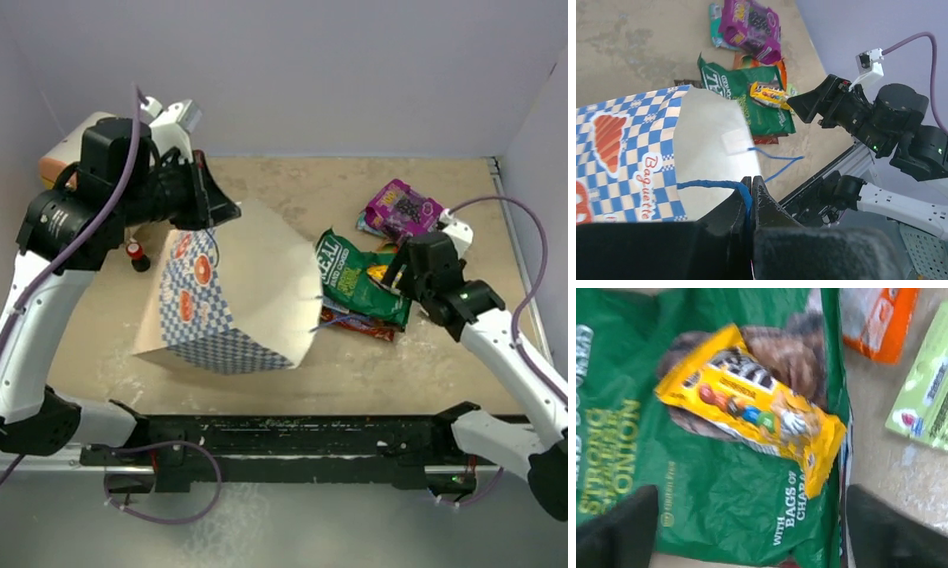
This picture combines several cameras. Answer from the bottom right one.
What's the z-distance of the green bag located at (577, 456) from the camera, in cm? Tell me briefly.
24.6cm.
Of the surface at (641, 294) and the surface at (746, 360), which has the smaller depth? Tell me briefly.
Closer: the surface at (746, 360)
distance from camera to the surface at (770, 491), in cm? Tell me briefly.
22.2cm or so.
